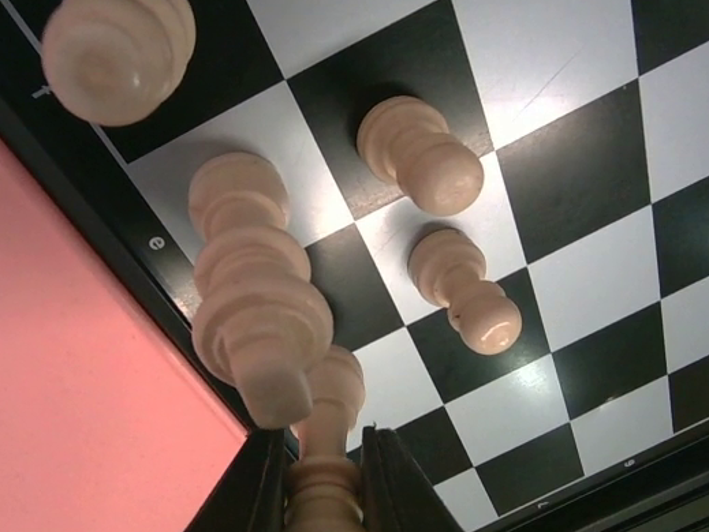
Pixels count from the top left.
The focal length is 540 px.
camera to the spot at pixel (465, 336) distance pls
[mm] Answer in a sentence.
From the look of it, the spot at pixel (465, 336) is 101mm from the camera.
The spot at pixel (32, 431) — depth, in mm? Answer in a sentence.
From the viewpoint of this photo, the spot at pixel (32, 431) is 132mm away.
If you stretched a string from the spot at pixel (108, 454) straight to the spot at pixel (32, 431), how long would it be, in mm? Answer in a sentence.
Measured in 3D, the distance from the spot at pixel (108, 454) to the spot at pixel (32, 431) is 21mm.
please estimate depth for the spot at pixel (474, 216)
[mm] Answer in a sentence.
The distance between the lens and the spot at pixel (474, 216) is 116mm.
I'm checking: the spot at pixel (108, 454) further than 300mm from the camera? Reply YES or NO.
NO
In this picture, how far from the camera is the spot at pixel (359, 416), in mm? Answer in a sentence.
From the lens, the spot at pixel (359, 416) is about 140mm away.
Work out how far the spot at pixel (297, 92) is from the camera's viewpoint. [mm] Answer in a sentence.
The camera is separated from the spot at pixel (297, 92) by 94mm.
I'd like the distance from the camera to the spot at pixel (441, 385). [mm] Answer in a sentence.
The estimated depth of the spot at pixel (441, 385) from the camera is 141mm.
